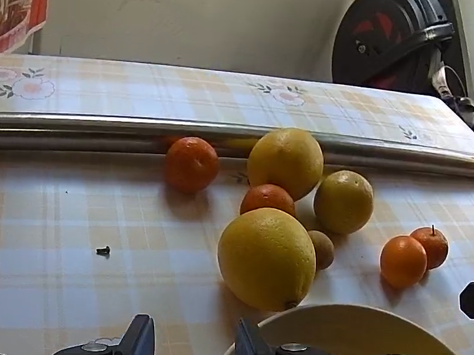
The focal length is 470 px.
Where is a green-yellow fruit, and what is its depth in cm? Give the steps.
Position in the image: (264, 249)
Opposite edges: (251, 211), (284, 310)
Apparent size = √((284 − 251)² + (310 − 211)²) = 104 px
Real size ≈ 5.9 cm
Distance = focal length × real size / apparent size = 470 × 5.9 / 104 = 26.7 cm
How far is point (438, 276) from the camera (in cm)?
34.1
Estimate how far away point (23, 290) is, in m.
0.248
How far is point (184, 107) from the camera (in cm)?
42.5
